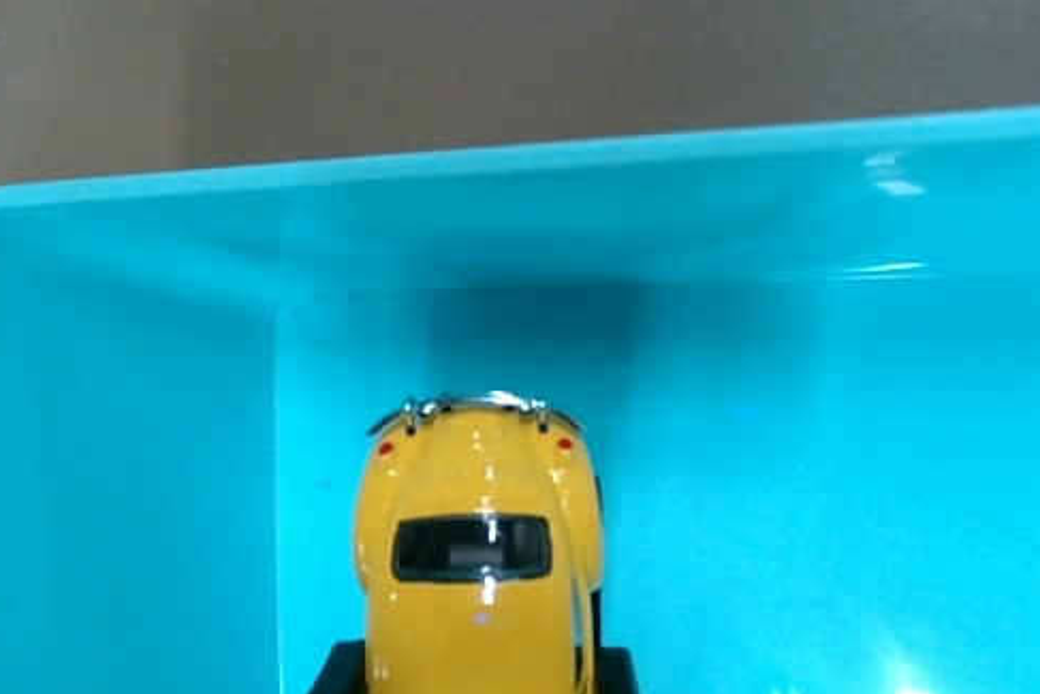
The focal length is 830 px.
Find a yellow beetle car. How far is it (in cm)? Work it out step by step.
Location: (475, 648)
Endpoints: (364, 652), (599, 646)
Size in the image = √((599 − 364)² + (652 − 646)²) = 235 px
Actual size ≈ 4.1 cm
Distance from the camera = focal length × actual size ÷ size in the image = 830 × 4.1 ÷ 235 = 14.5 cm
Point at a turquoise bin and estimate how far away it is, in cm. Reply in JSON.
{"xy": [109, 415], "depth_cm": 19.6}
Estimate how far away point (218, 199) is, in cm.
15.3
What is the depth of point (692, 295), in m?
0.22
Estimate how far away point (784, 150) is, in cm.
12.1
